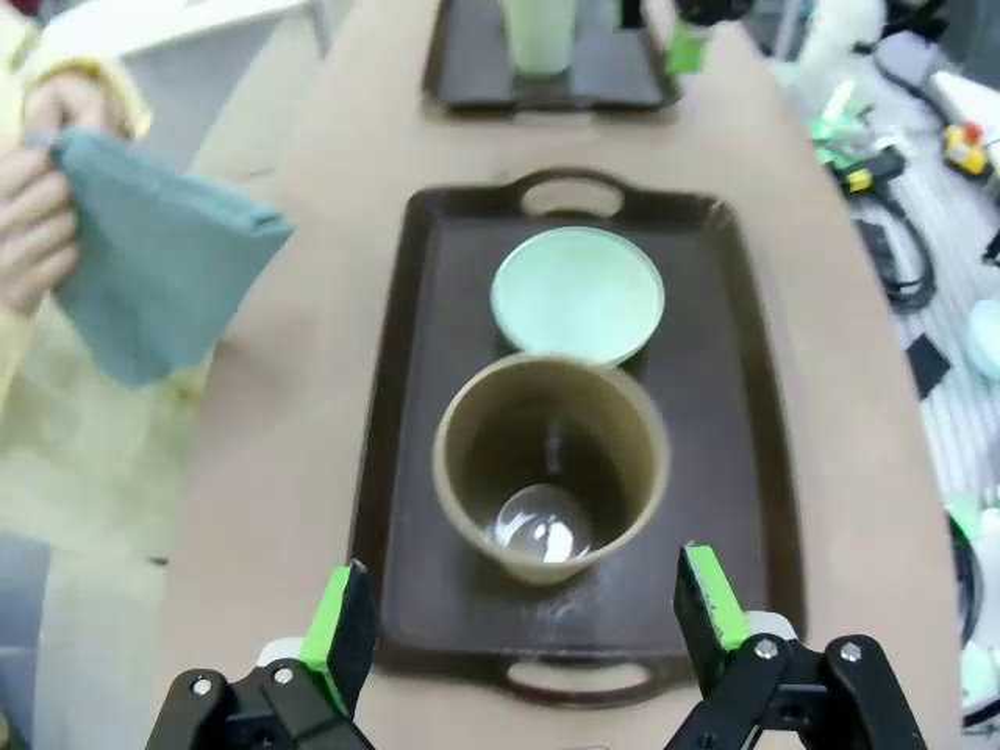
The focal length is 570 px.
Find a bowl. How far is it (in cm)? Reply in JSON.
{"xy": [578, 296], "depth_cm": 39.2}
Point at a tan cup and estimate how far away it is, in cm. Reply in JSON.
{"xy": [552, 464], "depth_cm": 34.0}
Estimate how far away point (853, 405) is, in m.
0.389
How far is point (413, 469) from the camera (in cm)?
37.8
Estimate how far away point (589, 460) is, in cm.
30.8
